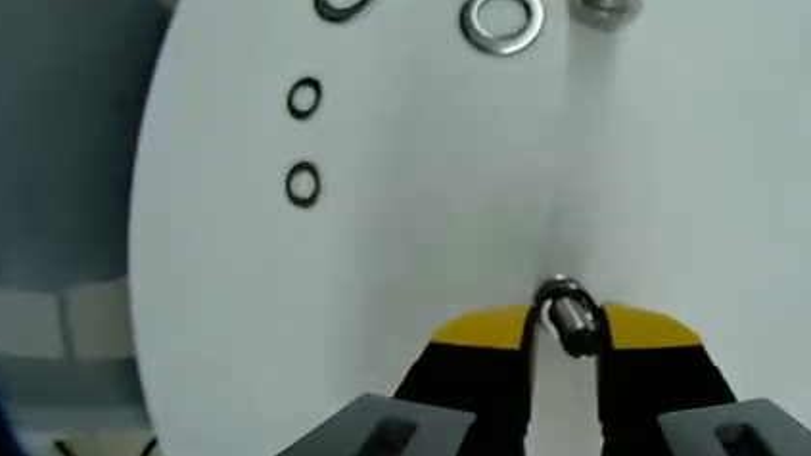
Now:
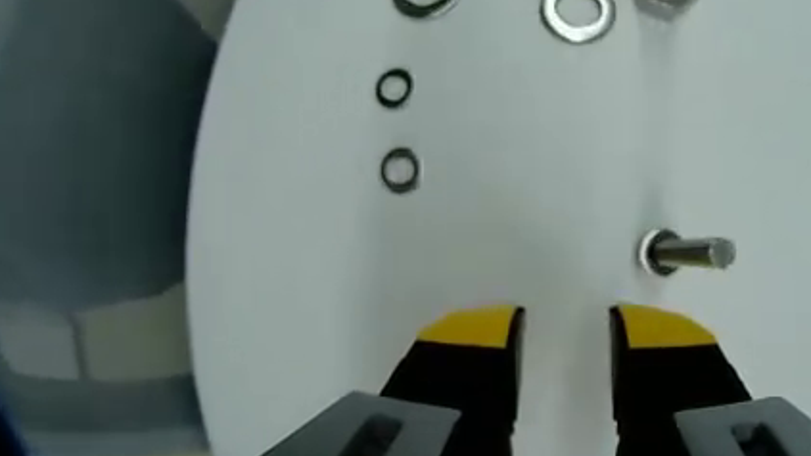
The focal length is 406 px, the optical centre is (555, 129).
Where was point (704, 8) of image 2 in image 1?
[652, 17]
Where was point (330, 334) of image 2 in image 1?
[245, 341]
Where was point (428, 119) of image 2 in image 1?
[335, 131]
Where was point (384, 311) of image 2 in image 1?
[289, 326]
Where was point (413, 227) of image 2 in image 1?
[315, 246]
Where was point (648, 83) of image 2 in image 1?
[575, 104]
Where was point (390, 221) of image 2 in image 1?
[294, 238]
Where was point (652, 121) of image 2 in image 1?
[574, 149]
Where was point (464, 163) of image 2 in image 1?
[366, 185]
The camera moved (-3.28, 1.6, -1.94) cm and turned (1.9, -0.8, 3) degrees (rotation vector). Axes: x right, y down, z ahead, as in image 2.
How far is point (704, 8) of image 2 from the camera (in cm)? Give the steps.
Match in image 1: (652, 17)
Lens distortion: too large to triangulate
Estimated depth ~ 19.6 cm
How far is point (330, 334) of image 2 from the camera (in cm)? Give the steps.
Match in image 1: (245, 341)
Lens distortion: too large to triangulate
Estimated depth ~ 13.9 cm
